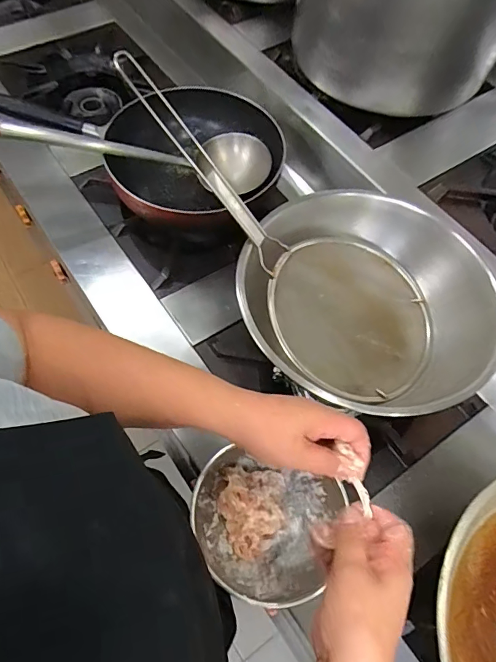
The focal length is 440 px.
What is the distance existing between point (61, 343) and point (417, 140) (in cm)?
70.8

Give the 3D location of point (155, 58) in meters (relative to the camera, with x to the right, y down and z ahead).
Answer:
(-0.225, -0.650, 1.067)

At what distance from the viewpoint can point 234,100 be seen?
0.78 m

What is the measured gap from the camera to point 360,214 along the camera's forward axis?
611 mm

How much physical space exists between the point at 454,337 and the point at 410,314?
0.10 meters

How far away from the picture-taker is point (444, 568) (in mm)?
427

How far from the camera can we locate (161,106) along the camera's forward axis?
0.68 meters

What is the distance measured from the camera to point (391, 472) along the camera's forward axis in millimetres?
575

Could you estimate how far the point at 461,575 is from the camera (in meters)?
0.46

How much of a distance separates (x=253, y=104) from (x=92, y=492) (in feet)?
2.40

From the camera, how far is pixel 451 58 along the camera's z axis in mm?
687

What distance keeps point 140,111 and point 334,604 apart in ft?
2.30

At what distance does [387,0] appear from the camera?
0.64 metres

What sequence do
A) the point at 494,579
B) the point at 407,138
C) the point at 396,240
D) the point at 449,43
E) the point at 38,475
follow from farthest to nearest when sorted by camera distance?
1. the point at 407,138
2. the point at 449,43
3. the point at 396,240
4. the point at 494,579
5. the point at 38,475

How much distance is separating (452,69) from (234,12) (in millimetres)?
408

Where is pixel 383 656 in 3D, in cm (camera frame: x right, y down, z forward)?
(9.0, 21.7, 29.1)

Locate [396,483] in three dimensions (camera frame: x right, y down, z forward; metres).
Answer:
(0.188, 0.196, 0.568)

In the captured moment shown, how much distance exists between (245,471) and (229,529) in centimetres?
6.8

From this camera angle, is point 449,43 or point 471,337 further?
point 449,43

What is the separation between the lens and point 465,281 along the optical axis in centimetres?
54.7

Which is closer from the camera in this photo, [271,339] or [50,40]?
[271,339]

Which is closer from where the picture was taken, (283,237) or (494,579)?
(494,579)

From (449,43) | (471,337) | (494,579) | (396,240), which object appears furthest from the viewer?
(449,43)
